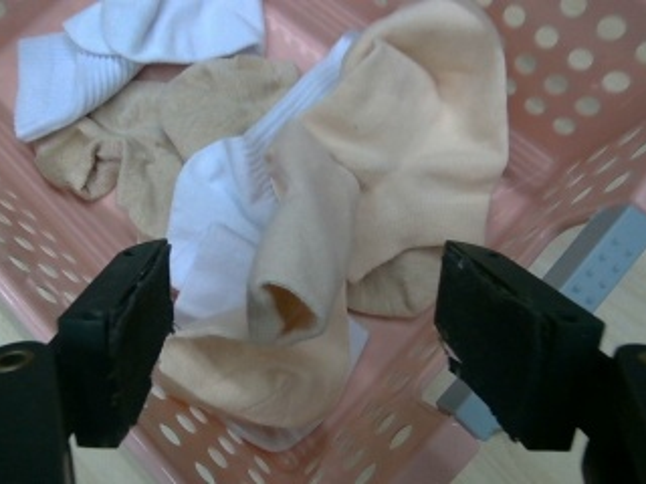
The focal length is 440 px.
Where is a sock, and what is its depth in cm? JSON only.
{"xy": [71, 77], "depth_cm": 22.1}
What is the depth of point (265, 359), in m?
0.156
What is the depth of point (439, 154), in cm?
18.8
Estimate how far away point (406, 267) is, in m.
0.191
